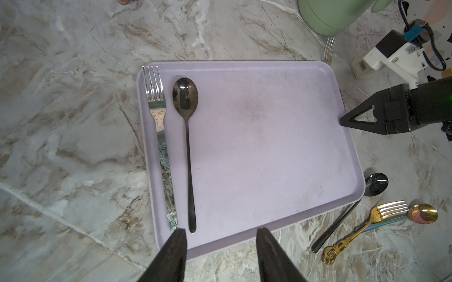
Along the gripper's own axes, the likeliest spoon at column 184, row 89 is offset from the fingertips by 6 centimetres left, 5 centimetres up and 18 centimetres forward.
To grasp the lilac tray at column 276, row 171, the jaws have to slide right.
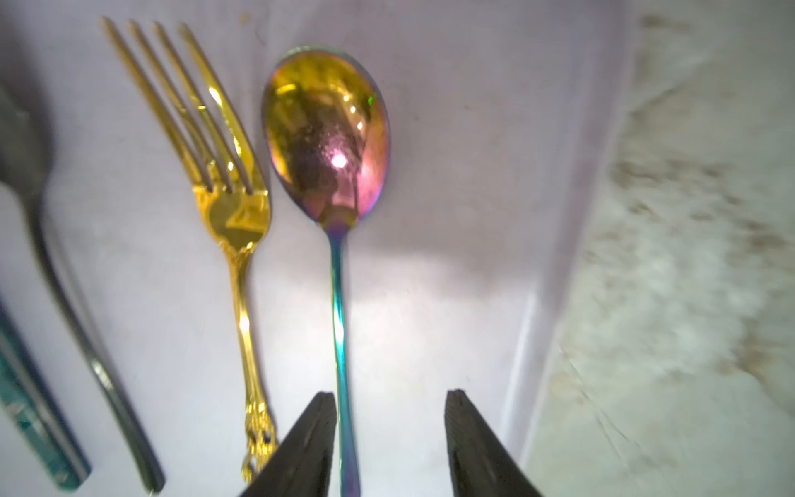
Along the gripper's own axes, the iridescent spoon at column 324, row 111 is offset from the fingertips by 2 centimetres left, 8 centimetres up and 3 centimetres forward.
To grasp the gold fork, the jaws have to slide left.
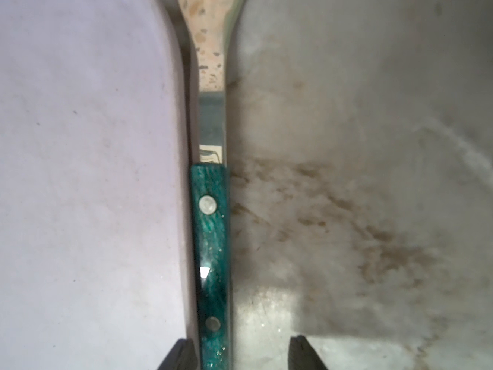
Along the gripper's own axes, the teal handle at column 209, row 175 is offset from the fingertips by 1 centimetre left, 6 centimetres up and 1 centimetre forward.
